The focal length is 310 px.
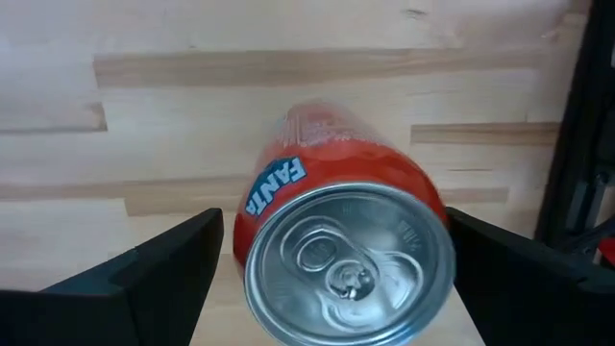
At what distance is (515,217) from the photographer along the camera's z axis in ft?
0.701

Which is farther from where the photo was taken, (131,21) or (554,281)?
(131,21)

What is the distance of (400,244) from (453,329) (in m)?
0.211

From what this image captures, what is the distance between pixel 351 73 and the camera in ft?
0.589

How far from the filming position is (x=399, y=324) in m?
0.087

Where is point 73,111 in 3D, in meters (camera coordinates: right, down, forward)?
(-0.137, -0.035, 0.183)

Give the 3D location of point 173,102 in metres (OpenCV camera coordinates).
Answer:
(-0.077, -0.040, 0.182)

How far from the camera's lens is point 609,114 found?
0.174 metres

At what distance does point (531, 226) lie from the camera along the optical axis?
21.6 cm

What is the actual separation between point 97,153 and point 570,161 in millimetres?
294

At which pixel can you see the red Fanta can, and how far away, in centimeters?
(342, 255), 8.3 centimeters

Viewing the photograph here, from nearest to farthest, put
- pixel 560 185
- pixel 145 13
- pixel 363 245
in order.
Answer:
pixel 363 245 → pixel 145 13 → pixel 560 185

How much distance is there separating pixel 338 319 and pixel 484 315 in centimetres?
4.2

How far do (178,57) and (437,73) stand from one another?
5.87 inches

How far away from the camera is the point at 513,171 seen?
0.203m

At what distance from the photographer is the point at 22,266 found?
0.216 m

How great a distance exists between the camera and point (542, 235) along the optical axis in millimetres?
215

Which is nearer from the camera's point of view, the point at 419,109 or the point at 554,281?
the point at 554,281
